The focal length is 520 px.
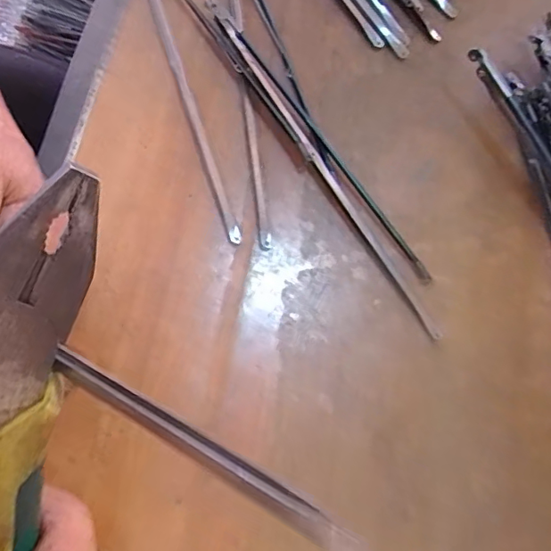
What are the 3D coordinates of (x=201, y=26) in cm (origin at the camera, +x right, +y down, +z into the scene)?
(-3.8, -13.0, 25.0)

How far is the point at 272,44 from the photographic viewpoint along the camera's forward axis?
0.257 meters

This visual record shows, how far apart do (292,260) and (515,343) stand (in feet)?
0.315

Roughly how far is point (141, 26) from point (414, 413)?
0.217 meters

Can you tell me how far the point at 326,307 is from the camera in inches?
9.10

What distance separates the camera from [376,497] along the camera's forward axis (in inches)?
8.61

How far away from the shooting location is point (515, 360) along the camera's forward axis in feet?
0.790

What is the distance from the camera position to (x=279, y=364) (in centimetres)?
22.1

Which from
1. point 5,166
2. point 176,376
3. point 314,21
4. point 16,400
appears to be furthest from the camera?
point 314,21

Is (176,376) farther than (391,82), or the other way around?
(391,82)

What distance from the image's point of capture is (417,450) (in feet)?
0.741

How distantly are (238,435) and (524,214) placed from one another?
0.535 feet

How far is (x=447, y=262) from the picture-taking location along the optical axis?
0.245m

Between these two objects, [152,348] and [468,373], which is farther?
[468,373]

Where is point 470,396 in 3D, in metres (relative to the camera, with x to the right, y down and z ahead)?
(0.074, 0.045, 0.234)

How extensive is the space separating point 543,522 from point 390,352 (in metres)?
0.078

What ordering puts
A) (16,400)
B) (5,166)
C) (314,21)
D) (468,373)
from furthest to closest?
1. (314,21)
2. (468,373)
3. (5,166)
4. (16,400)

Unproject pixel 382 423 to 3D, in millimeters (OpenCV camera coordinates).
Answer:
(39, 55, 224)

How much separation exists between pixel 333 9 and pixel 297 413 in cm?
20.3

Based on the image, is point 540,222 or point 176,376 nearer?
point 176,376

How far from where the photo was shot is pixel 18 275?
0.095 meters

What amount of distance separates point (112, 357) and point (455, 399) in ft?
0.450

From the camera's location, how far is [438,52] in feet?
0.904
